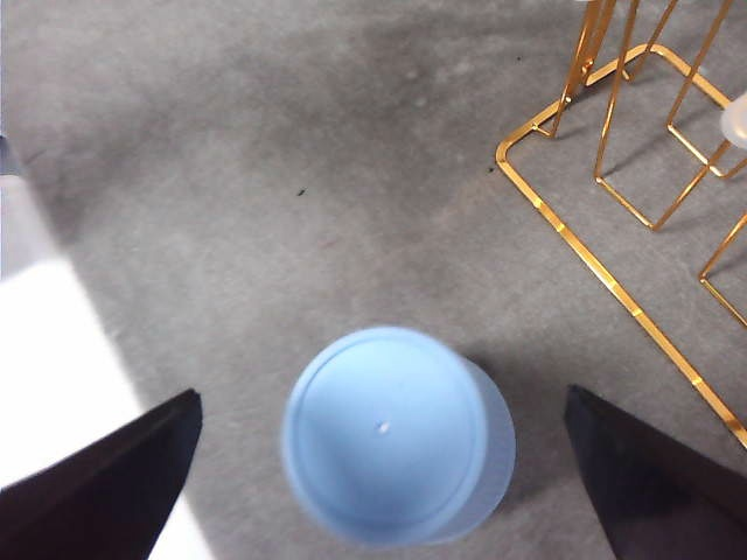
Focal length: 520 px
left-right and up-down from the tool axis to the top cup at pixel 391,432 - 0.2 cm right, then 4.2 cm down
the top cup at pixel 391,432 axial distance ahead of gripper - 4.5 cm
